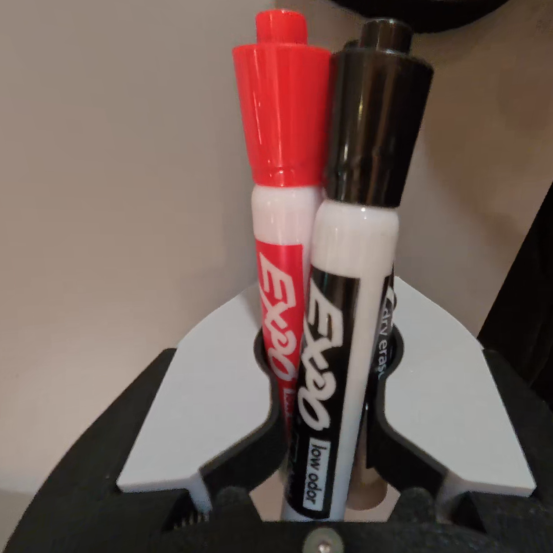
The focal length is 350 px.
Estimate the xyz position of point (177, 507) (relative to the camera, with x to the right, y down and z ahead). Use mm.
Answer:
(-16, 40, 60)

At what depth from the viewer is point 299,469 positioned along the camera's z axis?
0.082 meters

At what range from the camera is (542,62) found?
12.9 cm

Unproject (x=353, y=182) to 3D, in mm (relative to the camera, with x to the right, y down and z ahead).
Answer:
(14, -16, 62)

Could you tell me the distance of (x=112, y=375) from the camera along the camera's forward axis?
6.12 inches

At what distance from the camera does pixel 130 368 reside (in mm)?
155

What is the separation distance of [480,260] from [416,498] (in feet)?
0.412

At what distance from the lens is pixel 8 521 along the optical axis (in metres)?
0.171

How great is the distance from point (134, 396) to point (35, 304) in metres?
0.086

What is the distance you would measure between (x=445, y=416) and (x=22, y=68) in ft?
0.513

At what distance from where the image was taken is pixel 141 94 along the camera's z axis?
5.15 inches

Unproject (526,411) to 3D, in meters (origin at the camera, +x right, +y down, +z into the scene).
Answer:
(0.054, 0.029, 0.066)

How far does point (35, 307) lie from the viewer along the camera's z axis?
14.7 cm

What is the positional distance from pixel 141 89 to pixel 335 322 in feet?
0.353

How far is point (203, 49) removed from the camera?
0.128m

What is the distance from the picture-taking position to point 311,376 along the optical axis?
7.5 cm
